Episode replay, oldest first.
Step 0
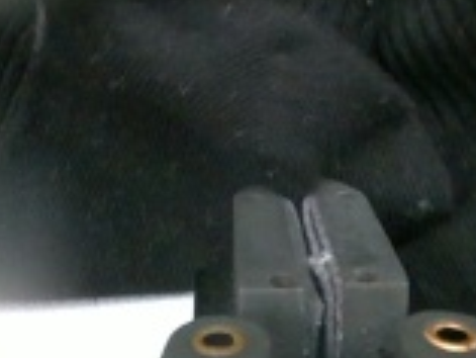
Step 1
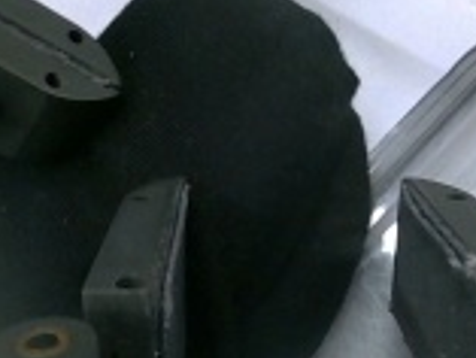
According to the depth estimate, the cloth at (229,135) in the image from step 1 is 4.6 inches from the camera.
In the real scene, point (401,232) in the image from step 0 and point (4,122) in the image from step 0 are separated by 2.7 inches, point to point.
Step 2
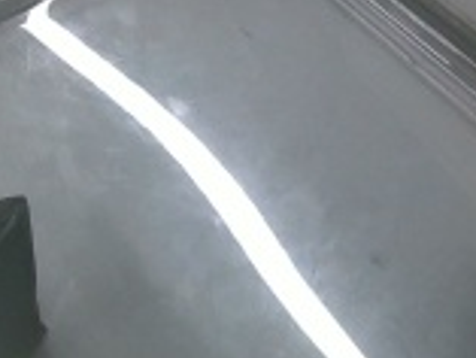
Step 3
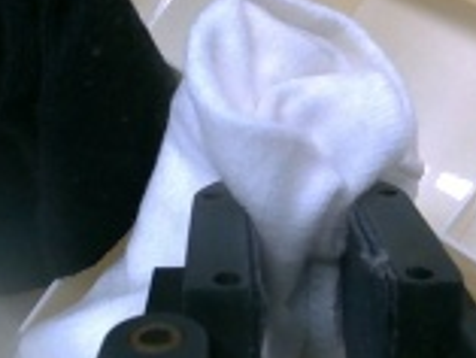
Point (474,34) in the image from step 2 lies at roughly 5.3 inches from the camera.
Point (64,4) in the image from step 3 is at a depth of 4.7 inches.
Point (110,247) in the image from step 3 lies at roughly 4.9 inches from the camera.
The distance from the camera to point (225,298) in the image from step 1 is 3.7 inches.
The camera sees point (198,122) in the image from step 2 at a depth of 4.9 inches.
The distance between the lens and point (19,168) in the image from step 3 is 5.1 inches.
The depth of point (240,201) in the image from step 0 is 3.7 inches.
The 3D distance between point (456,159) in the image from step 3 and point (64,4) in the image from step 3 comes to 4.0 inches.
